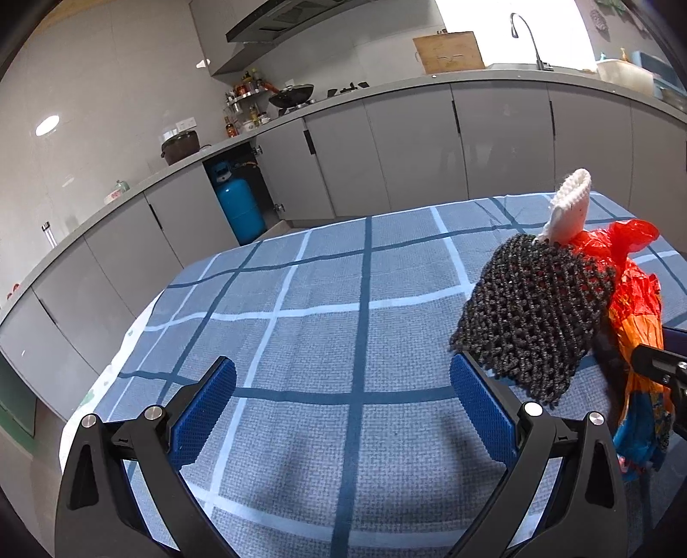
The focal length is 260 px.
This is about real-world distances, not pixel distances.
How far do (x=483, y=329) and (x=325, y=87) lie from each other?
6.728 ft

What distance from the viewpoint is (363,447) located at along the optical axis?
0.508ft

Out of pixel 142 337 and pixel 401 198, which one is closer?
pixel 142 337

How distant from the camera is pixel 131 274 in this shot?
105.3 cm

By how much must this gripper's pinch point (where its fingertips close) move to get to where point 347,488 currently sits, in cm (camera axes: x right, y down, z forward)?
(0.5, 9.7, 0.2)

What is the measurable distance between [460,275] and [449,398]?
0.459 feet

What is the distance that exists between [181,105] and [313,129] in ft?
4.023

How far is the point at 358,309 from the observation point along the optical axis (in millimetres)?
272

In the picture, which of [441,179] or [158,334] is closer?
[158,334]

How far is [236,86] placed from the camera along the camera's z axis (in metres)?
1.687

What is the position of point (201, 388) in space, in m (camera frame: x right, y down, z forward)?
(-0.049, 0.038, 0.080)

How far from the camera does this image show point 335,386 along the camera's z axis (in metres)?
0.204

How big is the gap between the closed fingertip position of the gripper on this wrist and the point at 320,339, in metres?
0.125

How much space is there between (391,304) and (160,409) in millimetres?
228

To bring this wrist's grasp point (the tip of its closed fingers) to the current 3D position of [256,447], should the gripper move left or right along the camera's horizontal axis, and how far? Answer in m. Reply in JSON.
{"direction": "left", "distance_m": 0.064}

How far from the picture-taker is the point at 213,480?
0.147 m

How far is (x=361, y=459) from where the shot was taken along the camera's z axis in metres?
0.148

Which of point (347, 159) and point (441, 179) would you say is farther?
point (347, 159)

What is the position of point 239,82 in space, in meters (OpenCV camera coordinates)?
(-0.886, -1.768, 1.736)

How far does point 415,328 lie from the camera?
0.229 m

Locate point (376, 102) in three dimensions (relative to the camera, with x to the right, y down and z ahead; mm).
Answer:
(169, -835, 1029)

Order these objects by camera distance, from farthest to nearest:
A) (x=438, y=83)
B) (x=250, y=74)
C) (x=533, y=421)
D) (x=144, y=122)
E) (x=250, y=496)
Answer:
(x=250, y=74) → (x=144, y=122) → (x=438, y=83) → (x=250, y=496) → (x=533, y=421)

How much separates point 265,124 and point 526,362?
1.742 metres

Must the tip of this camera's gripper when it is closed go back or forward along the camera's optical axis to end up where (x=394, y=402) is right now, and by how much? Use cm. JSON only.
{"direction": "forward", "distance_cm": 4.7}

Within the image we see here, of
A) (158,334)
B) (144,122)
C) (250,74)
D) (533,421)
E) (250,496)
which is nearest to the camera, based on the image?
(533,421)

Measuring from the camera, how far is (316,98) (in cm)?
164.9

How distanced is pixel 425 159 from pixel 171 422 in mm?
1291
